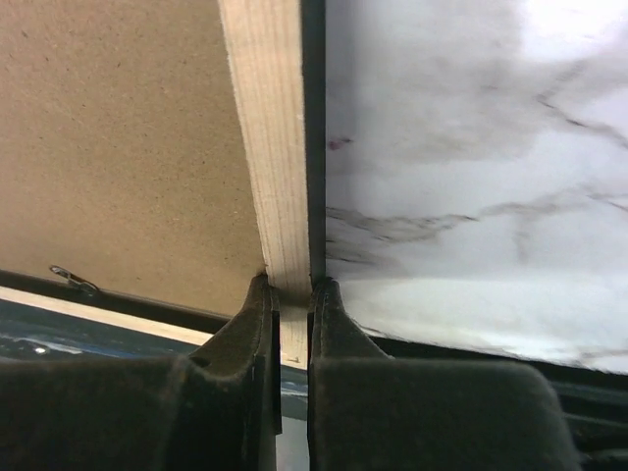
the point at [145, 325] behind the point at [446, 237] (depth) (centimeters) = 6.8
nearer the camera, the point at [307, 210] or the point at [380, 265] = point at [307, 210]
depth reading for the point at [137, 234] (centimeters) = 15.3
the point at [87, 98] compared to the point at [25, 322], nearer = point at [87, 98]
d(the point at [145, 325], the point at [137, 234]) (centimeters) = 6.2
